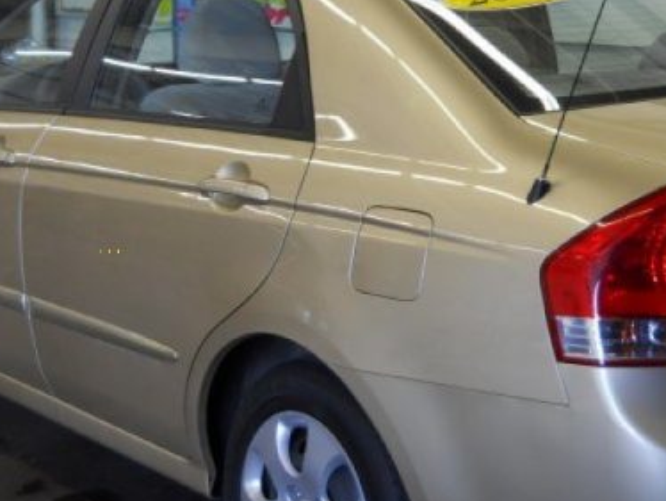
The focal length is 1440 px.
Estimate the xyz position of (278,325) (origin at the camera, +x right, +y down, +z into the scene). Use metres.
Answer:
(-0.09, 0.13, 2.54)

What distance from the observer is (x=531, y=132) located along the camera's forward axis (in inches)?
89.9

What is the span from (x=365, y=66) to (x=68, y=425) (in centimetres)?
125

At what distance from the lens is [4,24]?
12.3 feet

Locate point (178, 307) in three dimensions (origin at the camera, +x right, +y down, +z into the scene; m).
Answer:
(-0.29, 0.11, 2.82)

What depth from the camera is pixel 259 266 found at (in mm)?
2602

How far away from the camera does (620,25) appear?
274 centimetres

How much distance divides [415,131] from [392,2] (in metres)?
0.31

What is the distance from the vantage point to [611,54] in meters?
2.62

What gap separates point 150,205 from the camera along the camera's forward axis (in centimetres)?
289

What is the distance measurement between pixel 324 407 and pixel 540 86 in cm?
66

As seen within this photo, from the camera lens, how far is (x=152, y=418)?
2.99 metres

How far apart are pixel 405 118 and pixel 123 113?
34.9 inches

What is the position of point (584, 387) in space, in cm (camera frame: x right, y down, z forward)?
(36, 20, 207)

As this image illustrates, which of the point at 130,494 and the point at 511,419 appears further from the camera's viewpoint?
the point at 130,494

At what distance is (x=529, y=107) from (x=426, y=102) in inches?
7.0

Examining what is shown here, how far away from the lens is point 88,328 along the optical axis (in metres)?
3.12

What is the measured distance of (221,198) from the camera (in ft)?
8.90

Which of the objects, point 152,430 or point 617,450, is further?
point 152,430

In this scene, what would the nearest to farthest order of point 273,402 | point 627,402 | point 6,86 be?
point 627,402 < point 273,402 < point 6,86

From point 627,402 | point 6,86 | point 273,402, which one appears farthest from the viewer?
point 6,86

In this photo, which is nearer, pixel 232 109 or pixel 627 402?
pixel 627 402

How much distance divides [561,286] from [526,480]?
299 millimetres
